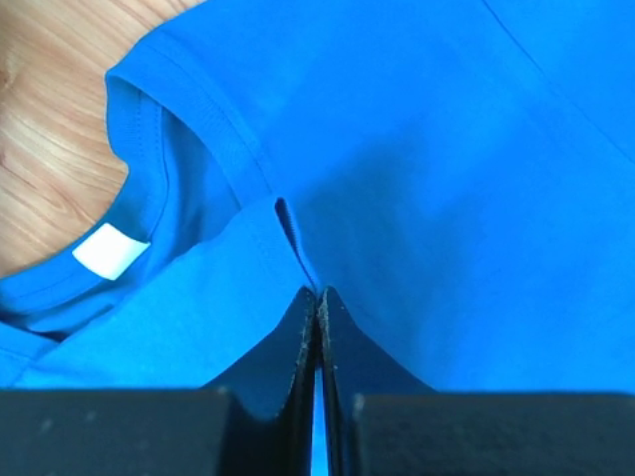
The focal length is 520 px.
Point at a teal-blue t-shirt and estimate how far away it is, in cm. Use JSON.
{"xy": [495, 111], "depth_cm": 19.5}
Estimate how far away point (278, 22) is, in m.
0.197
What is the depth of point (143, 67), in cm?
19.6
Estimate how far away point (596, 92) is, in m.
0.189
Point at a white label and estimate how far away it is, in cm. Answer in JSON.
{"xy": [107, 254], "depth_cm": 22.1}
